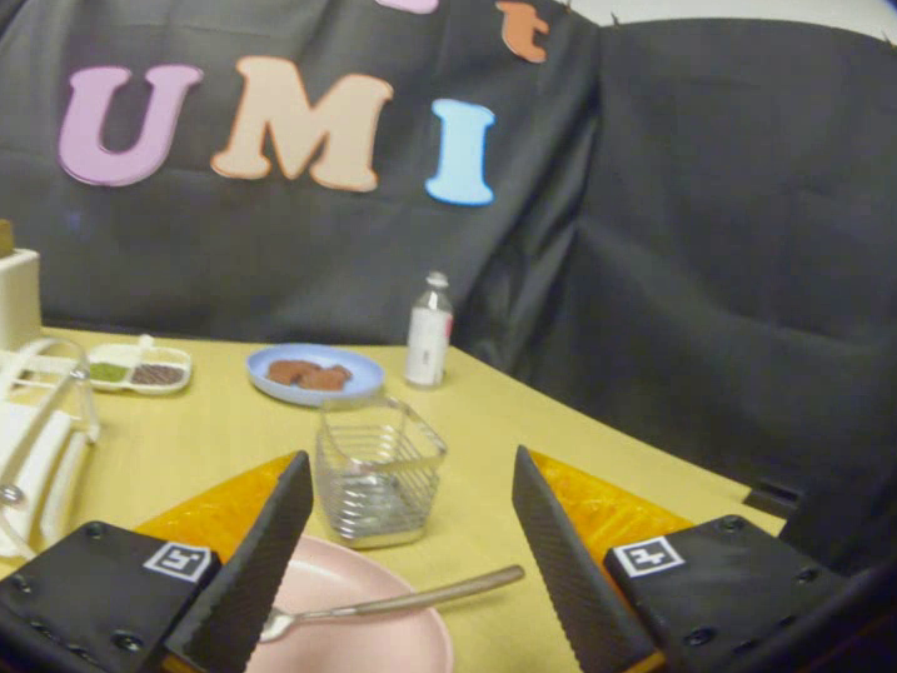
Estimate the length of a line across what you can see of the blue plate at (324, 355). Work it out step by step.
Actual size ~ 21.1 cm
Opposite edges: (247, 371), (383, 379)
Size in pixels = sqrt((383 - 247)**2 + (379 - 371)**2) = 136 px
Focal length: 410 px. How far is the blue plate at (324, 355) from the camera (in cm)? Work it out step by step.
Depth = focal length * actual size / size in pixels = 410 * 21.1 / 136 = 63.6 cm
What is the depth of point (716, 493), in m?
0.32
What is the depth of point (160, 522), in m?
0.08
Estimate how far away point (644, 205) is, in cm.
100.7
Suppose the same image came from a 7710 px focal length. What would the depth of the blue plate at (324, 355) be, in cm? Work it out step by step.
Depth = focal length * actual size / size in pixels = 7710 * 21.1 / 136 = 1196.2 cm
